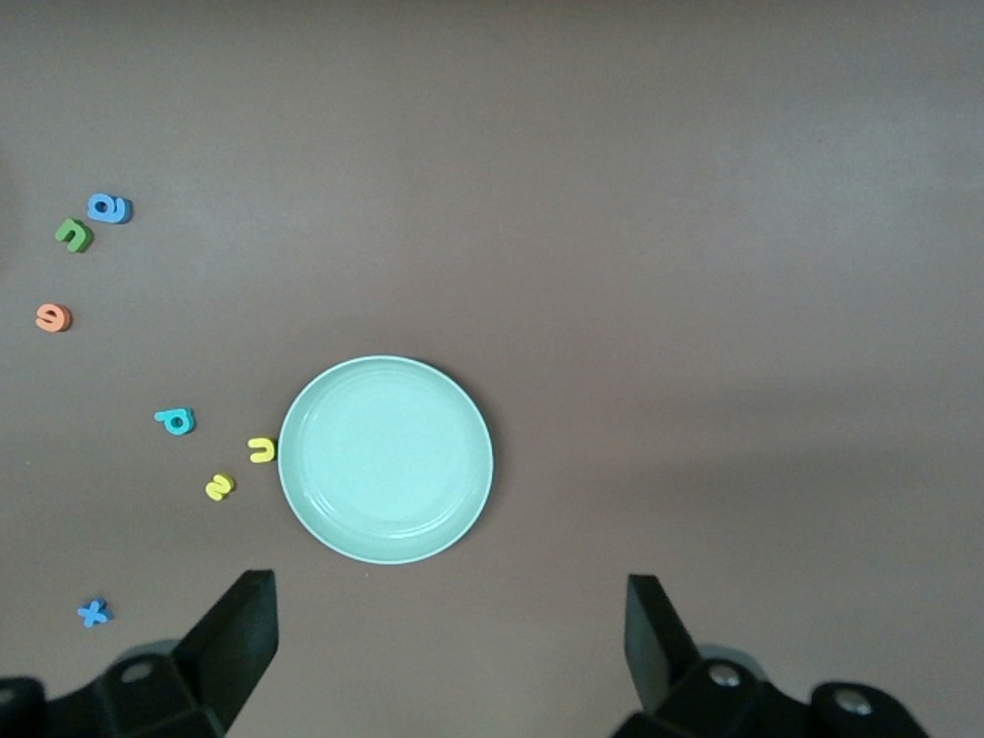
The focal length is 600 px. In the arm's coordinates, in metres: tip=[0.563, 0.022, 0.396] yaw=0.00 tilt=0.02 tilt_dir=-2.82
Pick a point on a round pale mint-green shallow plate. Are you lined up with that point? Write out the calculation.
Round pale mint-green shallow plate: at (388, 460)
Spot straight below the gripper: (488, 383)
Offset right in the picture ≈ -0.096 m
Offset up in the picture ≈ -0.073 m
Picture right, in the arm's axes = (cos(yaw), sin(yaw)) = (cos(0.00), sin(0.00)) = (1.000, 0.000)
Picture up, in the arm's axes = (-sin(yaw), cos(yaw)) = (0.000, 1.000)
Move = offset right · picture right + offset up · picture up = -0.096 · (1.000, 0.000) + (-0.073) · (0.000, 1.000) = (-0.096, -0.073) m
New position = tip + move = (0.563, 0.022) + (-0.096, -0.073) = (0.467, -0.051) m
Length of the move = √((-0.096)² + (-0.073)²) = 0.121 m
Lined up (within 0.02 m)? 0.121 ≥ 0.02, so no
